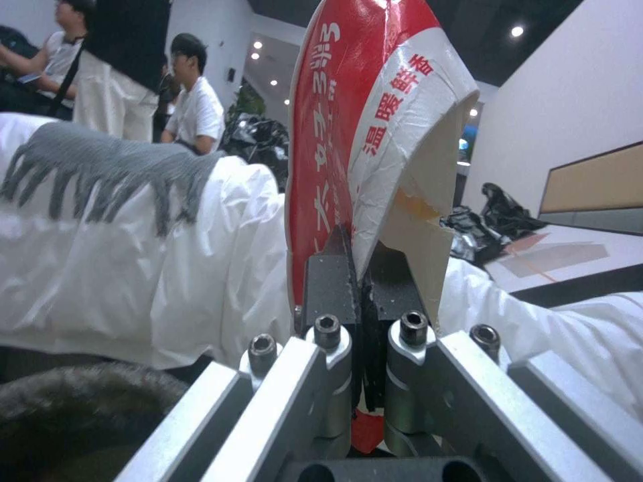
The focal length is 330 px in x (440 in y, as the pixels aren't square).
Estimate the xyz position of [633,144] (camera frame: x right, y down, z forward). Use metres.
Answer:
(1.444, -0.333, 1.480)

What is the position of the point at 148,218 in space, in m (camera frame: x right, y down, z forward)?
(-0.336, -0.032, 0.621)

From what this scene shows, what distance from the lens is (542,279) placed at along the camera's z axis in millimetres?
651

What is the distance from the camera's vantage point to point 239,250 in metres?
0.59

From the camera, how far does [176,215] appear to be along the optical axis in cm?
61.8

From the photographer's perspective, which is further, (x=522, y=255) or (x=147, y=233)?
(x=522, y=255)

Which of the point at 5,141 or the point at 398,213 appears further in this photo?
the point at 5,141

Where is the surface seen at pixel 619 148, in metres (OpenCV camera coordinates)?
(1.439, -0.335, 1.544)

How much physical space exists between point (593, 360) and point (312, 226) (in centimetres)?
54.1

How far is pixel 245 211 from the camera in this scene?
0.62m

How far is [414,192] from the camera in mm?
144

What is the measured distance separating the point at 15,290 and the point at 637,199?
2097mm

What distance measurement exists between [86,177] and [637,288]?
1.05 meters

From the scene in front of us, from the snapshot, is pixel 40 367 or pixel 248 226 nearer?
pixel 248 226

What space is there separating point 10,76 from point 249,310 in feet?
8.83

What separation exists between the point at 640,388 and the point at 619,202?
134.8 centimetres

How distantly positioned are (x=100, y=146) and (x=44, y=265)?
218 mm

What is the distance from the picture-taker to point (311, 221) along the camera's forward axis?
172mm

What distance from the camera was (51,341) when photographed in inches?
25.29

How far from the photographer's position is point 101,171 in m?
0.65

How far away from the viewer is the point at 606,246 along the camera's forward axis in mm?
728

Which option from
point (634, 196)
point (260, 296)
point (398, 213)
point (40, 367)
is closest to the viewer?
point (398, 213)

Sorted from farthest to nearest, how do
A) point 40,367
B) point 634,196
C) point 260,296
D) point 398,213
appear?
point 634,196 → point 40,367 → point 260,296 → point 398,213
